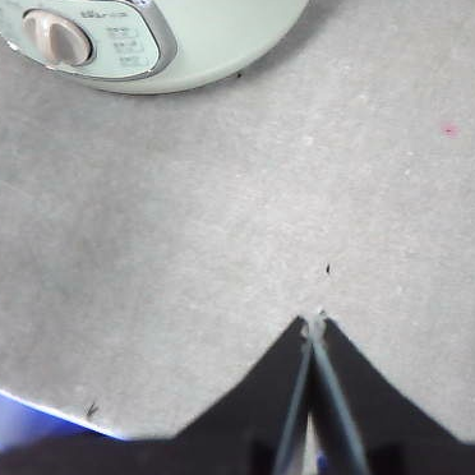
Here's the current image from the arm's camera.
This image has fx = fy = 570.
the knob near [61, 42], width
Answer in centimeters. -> 4
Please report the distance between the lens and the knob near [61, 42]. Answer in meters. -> 0.34
